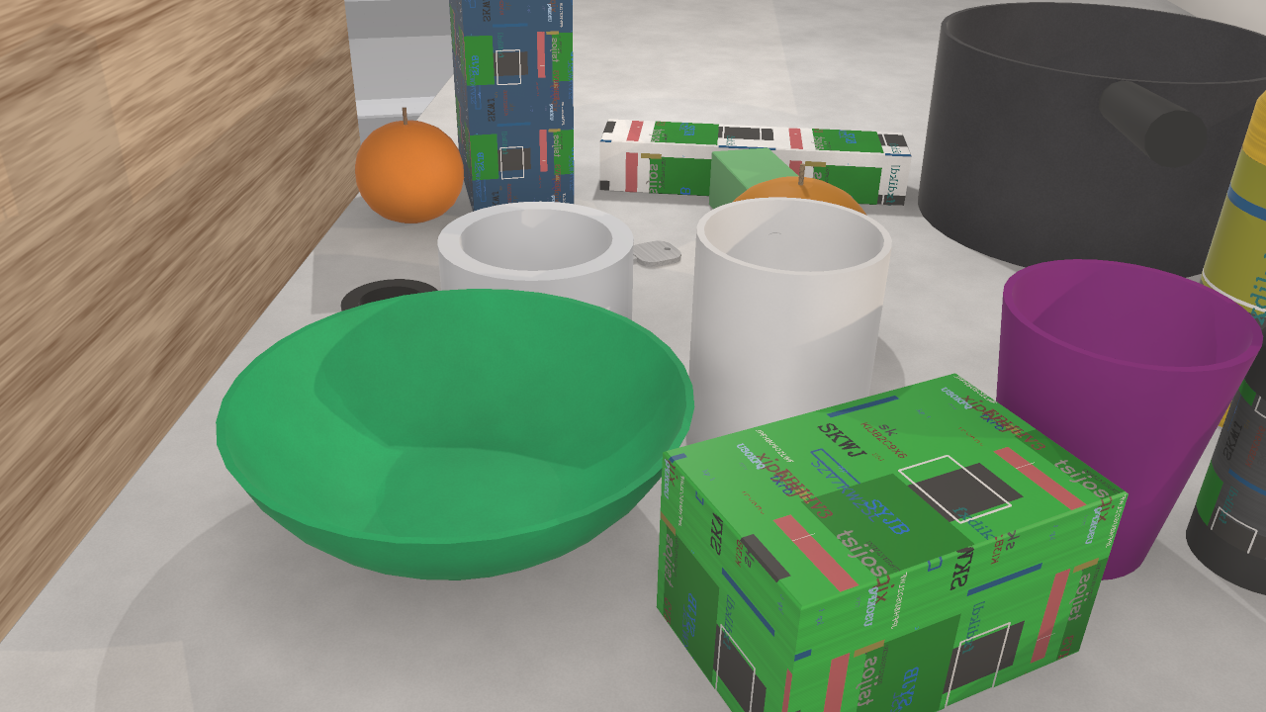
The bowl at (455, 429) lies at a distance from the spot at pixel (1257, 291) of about 35 cm.
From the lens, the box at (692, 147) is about 70 cm away.
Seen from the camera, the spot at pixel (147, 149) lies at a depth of 98 cm.
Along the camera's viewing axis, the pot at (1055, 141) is 58 cm out.
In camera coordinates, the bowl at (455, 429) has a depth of 46 cm.
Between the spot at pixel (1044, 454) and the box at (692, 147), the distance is 40 cm.
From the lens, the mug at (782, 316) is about 39 cm away.
